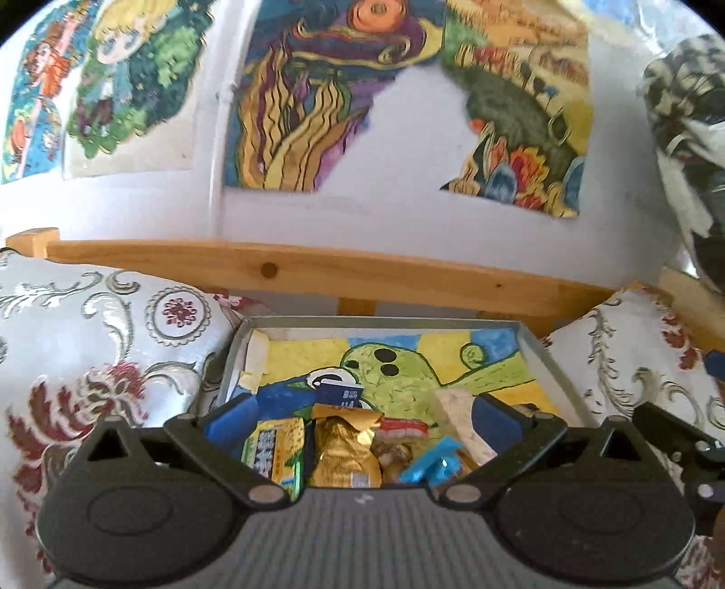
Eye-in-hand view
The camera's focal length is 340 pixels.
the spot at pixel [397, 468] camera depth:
22.8 centimeters.
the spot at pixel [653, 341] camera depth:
28.1 centimeters.
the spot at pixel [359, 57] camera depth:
34.7 centimeters.
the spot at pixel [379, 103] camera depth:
37.5 centimeters.
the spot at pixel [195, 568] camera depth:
3.5 centimeters.
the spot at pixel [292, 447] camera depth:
24.7 centimeters.
